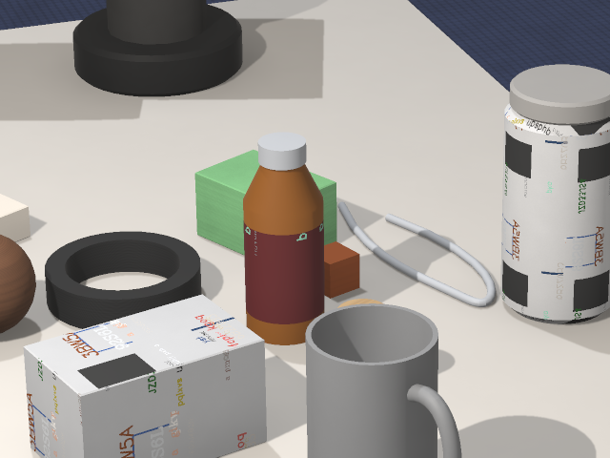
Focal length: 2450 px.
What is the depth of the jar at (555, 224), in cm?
156.7
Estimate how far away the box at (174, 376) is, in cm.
141.5
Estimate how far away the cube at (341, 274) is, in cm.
161.7
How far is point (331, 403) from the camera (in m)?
1.32
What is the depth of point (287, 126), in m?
1.88
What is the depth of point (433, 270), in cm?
165.2
